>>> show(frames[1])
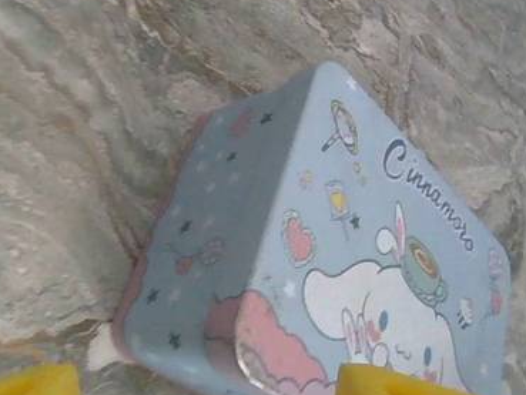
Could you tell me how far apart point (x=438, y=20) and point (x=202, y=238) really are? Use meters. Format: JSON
{"answer_m": 0.365}
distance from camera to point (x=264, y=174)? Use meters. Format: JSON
{"answer_m": 0.203}
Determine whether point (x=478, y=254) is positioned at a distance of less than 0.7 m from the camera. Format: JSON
{"answer": true}
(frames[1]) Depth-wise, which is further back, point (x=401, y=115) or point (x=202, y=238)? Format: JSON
{"answer": "point (x=401, y=115)"}
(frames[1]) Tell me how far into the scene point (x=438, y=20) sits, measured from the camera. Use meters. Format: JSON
{"answer_m": 0.486}
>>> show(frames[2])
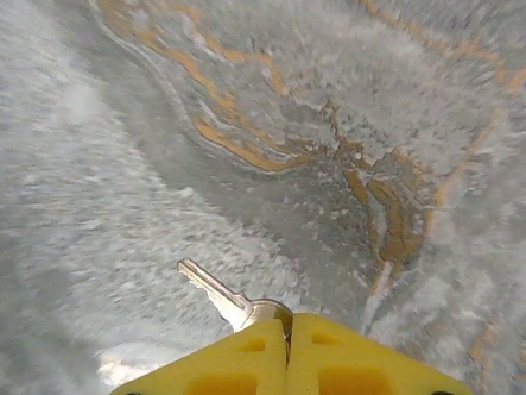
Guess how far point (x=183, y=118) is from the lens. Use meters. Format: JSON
{"answer_m": 0.128}
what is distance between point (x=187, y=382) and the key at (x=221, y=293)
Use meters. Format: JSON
{"answer_m": 0.060}
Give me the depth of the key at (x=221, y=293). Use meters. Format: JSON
{"answer_m": 0.131}
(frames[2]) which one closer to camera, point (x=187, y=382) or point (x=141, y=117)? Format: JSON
{"answer": "point (x=187, y=382)"}
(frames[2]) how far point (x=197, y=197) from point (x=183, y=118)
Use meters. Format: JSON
{"answer_m": 0.022}
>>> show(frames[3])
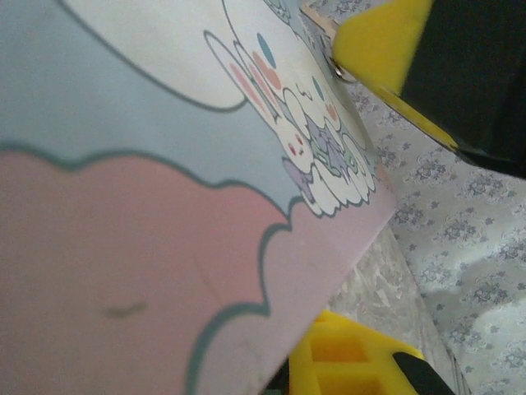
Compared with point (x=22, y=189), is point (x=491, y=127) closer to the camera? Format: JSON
{"answer": false}
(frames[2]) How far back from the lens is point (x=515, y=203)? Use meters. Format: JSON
{"answer_m": 0.119}
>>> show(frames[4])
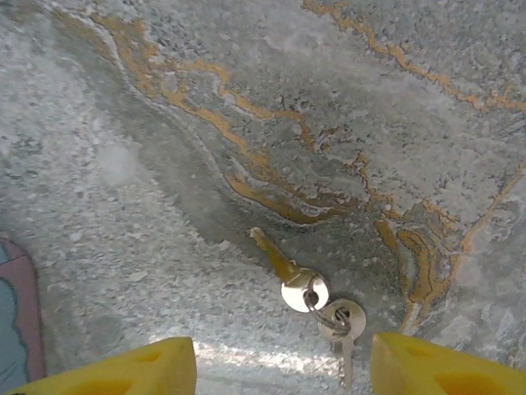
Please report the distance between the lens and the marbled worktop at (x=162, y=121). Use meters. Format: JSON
{"answer_m": 0.110}
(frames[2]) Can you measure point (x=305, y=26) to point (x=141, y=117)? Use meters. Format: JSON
{"answer_m": 0.051}
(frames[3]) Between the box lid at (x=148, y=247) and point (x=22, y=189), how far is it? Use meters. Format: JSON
{"answer_m": 0.014}
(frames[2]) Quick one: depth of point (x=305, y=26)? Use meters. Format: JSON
{"answer_m": 0.119}
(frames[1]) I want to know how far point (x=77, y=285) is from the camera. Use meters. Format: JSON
{"answer_m": 0.211}
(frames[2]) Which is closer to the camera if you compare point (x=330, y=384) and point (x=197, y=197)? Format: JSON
{"answer": "point (x=330, y=384)"}
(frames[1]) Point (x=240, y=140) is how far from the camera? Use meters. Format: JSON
{"answer_m": 0.229}
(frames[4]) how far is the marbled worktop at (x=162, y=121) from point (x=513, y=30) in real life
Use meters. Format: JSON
{"answer_m": 0.094}
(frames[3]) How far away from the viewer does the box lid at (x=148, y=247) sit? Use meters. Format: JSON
{"answer_m": 0.039}
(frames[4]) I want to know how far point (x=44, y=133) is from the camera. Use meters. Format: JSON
{"answer_m": 0.115}
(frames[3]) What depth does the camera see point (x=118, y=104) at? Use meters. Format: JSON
{"answer_m": 0.043}
